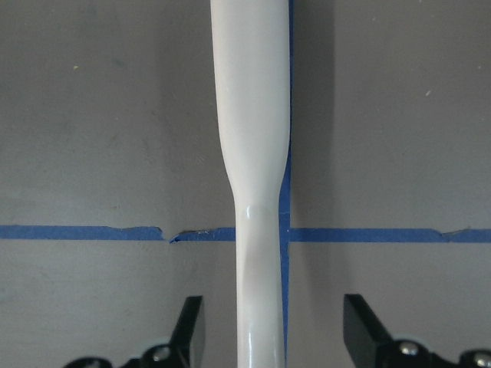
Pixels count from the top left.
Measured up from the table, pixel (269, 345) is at 7.8 cm.
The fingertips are 8.7 cm off the table.
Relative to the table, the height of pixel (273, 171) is 5.6 cm.
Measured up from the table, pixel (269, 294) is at 7.1 cm.
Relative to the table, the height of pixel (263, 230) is 6.2 cm.
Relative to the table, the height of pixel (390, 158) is 0.0 cm.
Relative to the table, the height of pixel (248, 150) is 5.6 cm.
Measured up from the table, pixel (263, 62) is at 5.4 cm.
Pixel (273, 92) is 5.4 cm above the table.
